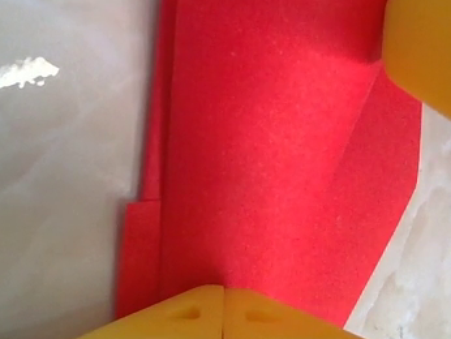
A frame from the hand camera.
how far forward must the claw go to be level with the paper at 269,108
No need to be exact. Approximately 1 inch.
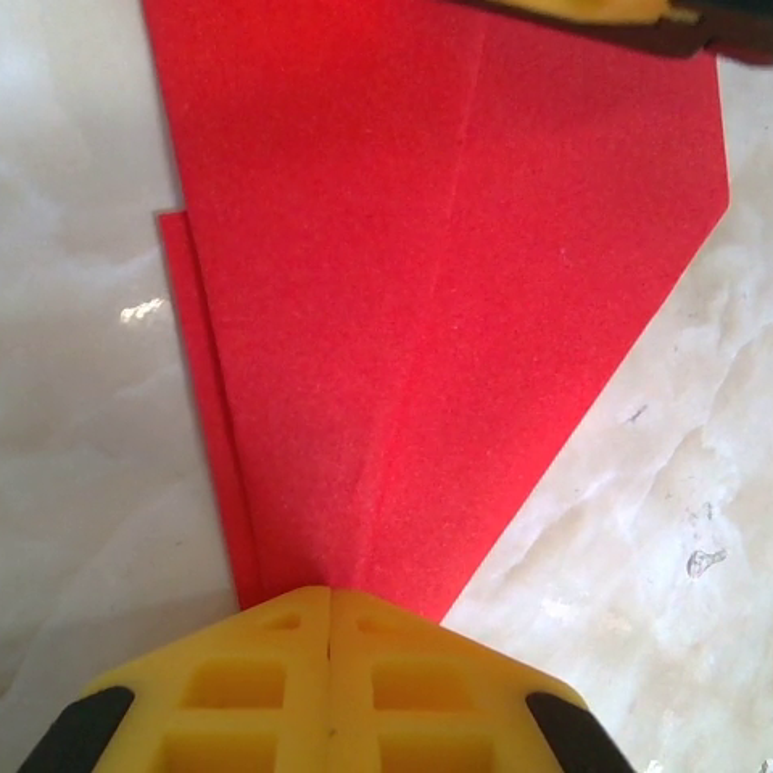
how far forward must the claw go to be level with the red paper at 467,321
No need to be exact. Approximately 1 inch.
